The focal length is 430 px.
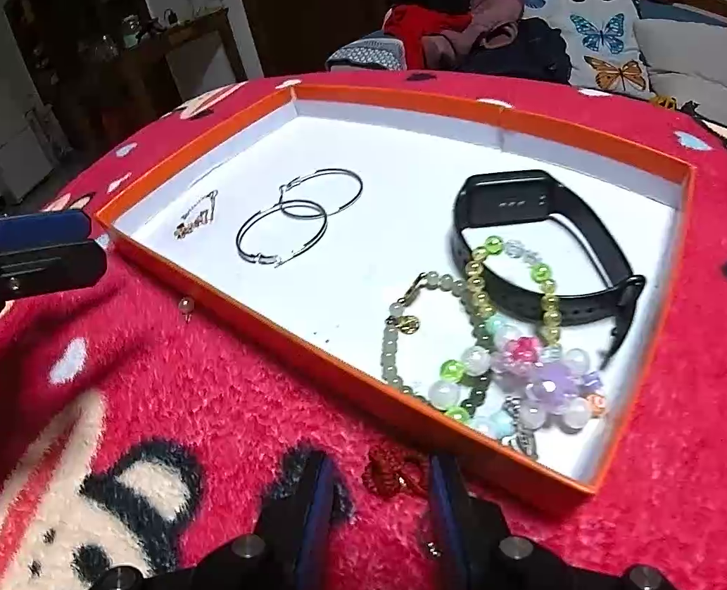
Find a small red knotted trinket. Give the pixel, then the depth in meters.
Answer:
[396, 472], 0.127 meters

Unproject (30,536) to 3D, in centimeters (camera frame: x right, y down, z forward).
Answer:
(-14.7, 9.6, 12.3)

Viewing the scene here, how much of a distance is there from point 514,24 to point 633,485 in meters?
1.539

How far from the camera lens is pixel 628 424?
121 millimetres

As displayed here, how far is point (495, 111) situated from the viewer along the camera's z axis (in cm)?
23.7

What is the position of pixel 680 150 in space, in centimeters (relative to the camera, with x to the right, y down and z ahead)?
(22.3, -11.5, 23.8)

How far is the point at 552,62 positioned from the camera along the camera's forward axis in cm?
108.6

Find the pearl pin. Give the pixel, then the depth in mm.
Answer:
(186, 306), 198 mm

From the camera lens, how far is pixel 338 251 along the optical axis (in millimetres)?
204

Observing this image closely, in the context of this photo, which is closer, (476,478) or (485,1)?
(476,478)

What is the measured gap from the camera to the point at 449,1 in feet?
3.938

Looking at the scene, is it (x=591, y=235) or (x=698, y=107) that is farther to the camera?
(x=698, y=107)

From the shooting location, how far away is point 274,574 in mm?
63

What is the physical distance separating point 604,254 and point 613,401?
66 millimetres

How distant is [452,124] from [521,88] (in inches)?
5.61

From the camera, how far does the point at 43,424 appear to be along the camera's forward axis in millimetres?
166

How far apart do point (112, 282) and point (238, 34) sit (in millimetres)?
2585

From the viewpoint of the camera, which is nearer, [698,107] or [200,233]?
[200,233]

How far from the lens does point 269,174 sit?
27.9 centimetres
